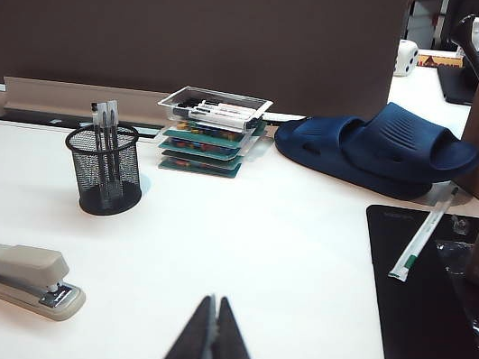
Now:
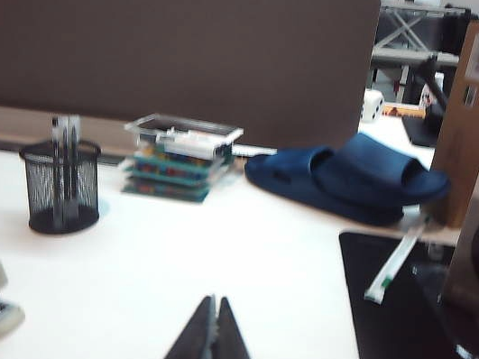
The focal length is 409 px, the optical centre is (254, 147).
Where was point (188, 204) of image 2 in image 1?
[222, 178]
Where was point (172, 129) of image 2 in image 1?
[203, 102]
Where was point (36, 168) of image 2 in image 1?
[81, 154]
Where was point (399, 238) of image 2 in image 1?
[426, 211]
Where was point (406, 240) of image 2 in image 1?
[432, 215]
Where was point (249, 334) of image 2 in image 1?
[281, 312]
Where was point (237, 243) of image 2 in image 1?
[269, 220]
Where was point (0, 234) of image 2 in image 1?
[55, 214]
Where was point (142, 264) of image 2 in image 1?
[183, 243]
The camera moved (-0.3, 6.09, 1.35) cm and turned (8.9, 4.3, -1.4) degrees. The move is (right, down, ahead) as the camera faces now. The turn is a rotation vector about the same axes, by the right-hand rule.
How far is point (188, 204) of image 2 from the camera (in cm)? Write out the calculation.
Match in image 1: (222, 178)
Lens distortion: small
Without the rotation = (222, 178) rotated by (-8.9, -4.3, 1.4) degrees = (188, 243)
Parallax in y = 243 - 204 = 39 px
Pixels from centre = 243 - 147 = 96 px
Depth = (focal length * move down - pixels from centre * move ahead) / parallax = (409 * 6.09 - 96 * 1.35) / 39 = (2490.81 - 129.6) / 39 = 2361.21 / 39 = 60.5 cm
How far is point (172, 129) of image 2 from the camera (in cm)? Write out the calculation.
Match in image 1: (203, 102)
Lens distortion: small
Without the rotation = (203, 102) rotated by (-8.9, -4.3, 1.4) degrees = (172, 164)
Parallax in y = 164 - 129 = 35 px
Pixels from centre = 164 - 147 = 17 px
Depth = (focal length * move down - pixels from centre * move ahead) / parallax = (409 * 6.09 - 17 * 1.35) / 35 = (2490.81 - 22.95) / 35 = 2467.86 / 35 = 70.5 cm
